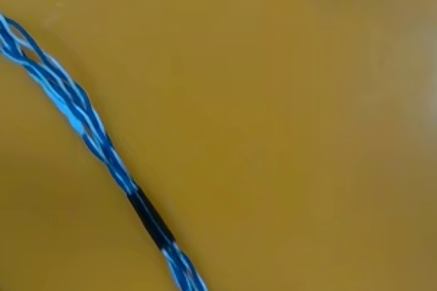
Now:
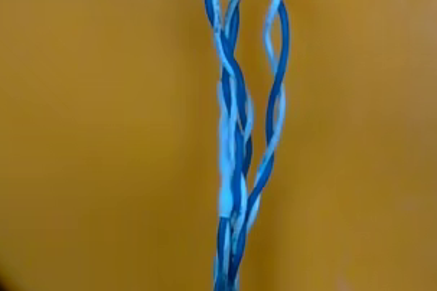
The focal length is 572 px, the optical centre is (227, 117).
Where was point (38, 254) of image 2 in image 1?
out of view
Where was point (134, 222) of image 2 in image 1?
[26, 176]
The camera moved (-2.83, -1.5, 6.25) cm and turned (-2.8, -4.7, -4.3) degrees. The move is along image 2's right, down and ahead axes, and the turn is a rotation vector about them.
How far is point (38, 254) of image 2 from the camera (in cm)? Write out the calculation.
Match in image 1: out of view, so can't triangulate
Depth by eye ≈ 11.3 cm
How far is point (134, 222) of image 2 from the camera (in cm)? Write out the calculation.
Match in image 1: (26, 176)
Lens distortion: small
Without the rotation = (26, 176) rotated by (2.8, 4.7, 4.3) degrees = (75, 134)
Parallax in y = 134 - 222 = -88 px
Pixels from centre = 134 - 117 = 17 px
Depth = (focal length * move down - pixels from centre * move ahead) / parallax = (572 * (-1.5) - 17 * 6.25) / (-88) = (-858 - 106.25) / (-88) = -964.25 / (-88) = 11.0 cm
